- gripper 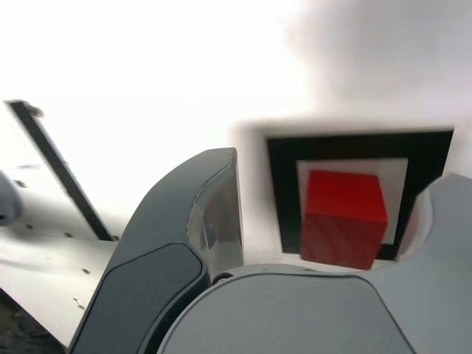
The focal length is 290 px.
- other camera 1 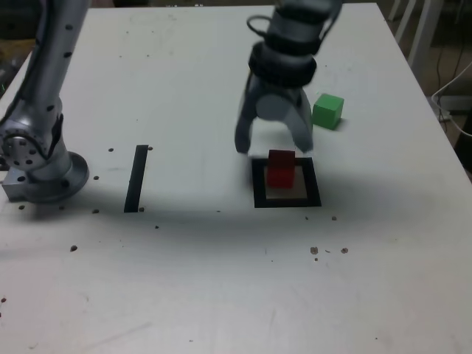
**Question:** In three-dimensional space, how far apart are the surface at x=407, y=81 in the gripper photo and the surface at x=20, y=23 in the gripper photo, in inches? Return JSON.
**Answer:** {"result_in": 8.6}

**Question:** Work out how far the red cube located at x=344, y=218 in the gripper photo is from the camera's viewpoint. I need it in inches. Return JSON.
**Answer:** {"result_in": 5.8}

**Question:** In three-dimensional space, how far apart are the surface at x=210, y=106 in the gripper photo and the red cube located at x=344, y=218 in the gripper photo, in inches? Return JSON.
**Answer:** {"result_in": 3.9}

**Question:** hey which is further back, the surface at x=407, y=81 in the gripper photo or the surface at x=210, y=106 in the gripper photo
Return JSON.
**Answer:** {"result": "surface at x=210, y=106 in the gripper photo"}

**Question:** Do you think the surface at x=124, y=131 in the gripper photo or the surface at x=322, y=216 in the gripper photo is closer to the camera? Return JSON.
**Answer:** {"result": "surface at x=322, y=216 in the gripper photo"}

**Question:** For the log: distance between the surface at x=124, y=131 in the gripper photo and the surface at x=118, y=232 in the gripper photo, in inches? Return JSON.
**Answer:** {"result_in": 4.8}

